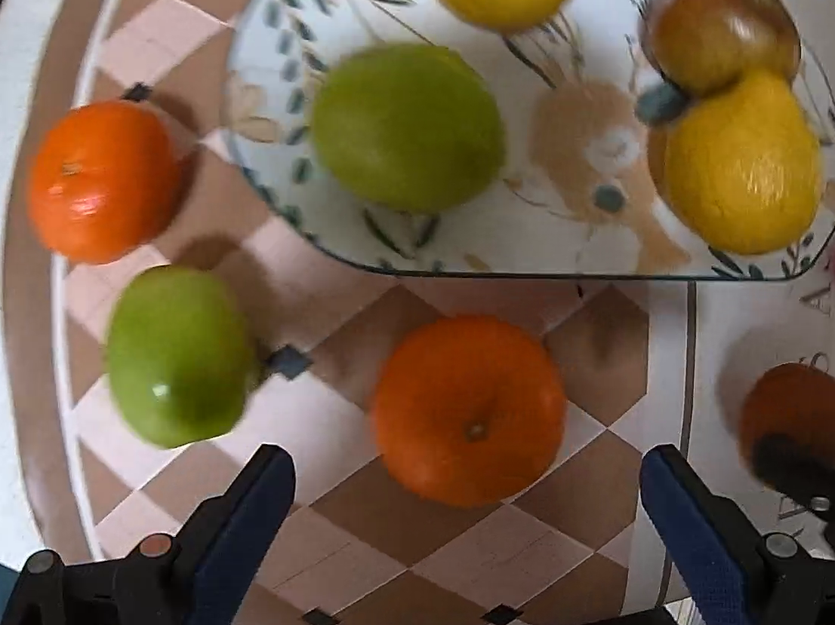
After turning the picture upside down, would the yellow pear-shaped fruit at (x=744, y=163) end up nearer the bottom edge than the brownish apple at (x=722, y=24)?
No.
Which way should the camera turn, right or left, for the orange tangerine at (x=103, y=181) to still be visible after whatever is at the centre of the current view has left the frame?
Left.
After rotating the image 360 degrees, is the orange tangerine at (x=103, y=181) on the left or right of the larger orange at (x=470, y=408)?
Left.
In the camera's image, would moving the brownish apple at (x=722, y=24) straight to the right head it toward the green apple at (x=407, y=126)?
No.
